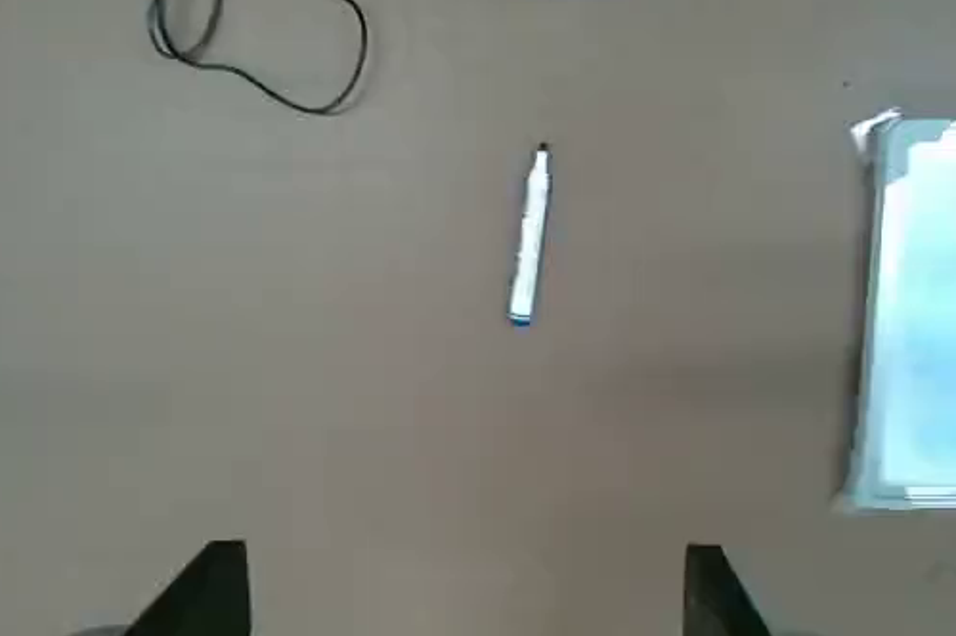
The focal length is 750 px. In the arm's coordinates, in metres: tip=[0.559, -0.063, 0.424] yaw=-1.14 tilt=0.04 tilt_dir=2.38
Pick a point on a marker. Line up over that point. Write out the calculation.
Marker: pixel (526, 237)
Spot straight below the gripper: (528, 304)
Gap right in the picture ~ -0.001 m
Gap up in the picture ~ 0.050 m
Picture right, in the arm's axes = (cos(yaw), sin(yaw)) = (cos(-1.14), sin(-1.14)) = (0.418, -0.909)
Picture up, in the arm's axes = (-sin(yaw), cos(yaw)) = (0.909, 0.418)
Move = gap right * picture right + gap up * picture up = -0.001 * (0.418, -0.909) + 0.050 * (0.909, 0.418) = (0.045, 0.022) m
Target = tip + move = (0.559, -0.063) + (0.045, 0.022) = (0.604, -0.041) m
Distance to move = sqrt(0.045**2 + 0.022**2) = 0.050 m
Lined up before moving (within 0.02 m)? 0.050 >= 0.02, so no
